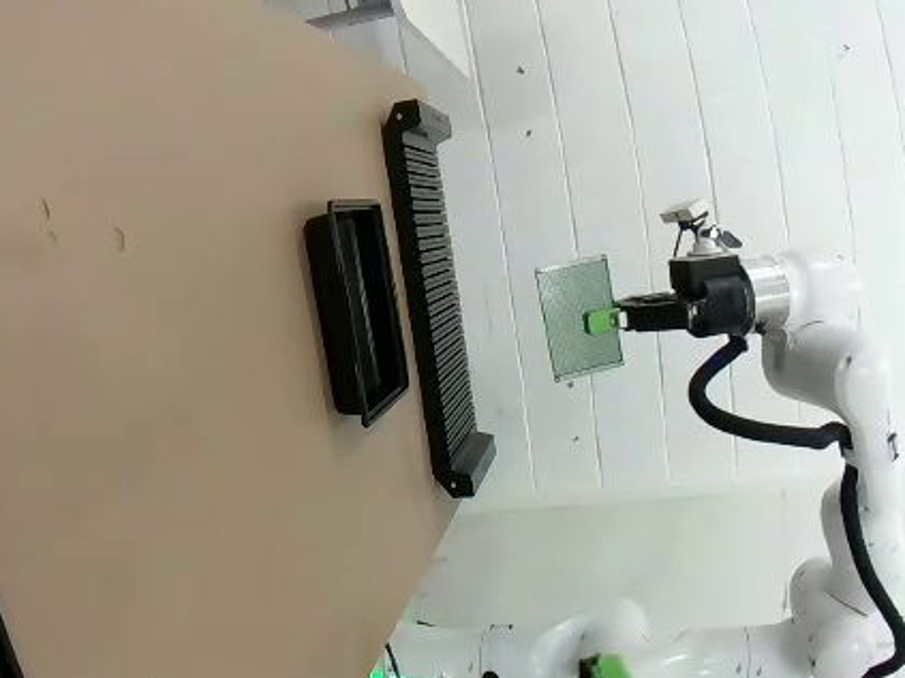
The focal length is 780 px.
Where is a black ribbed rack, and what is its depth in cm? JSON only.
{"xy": [418, 127], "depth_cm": 84.8}
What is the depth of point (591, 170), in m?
1.91
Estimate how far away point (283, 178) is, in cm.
57.6
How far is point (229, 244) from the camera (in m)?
0.49
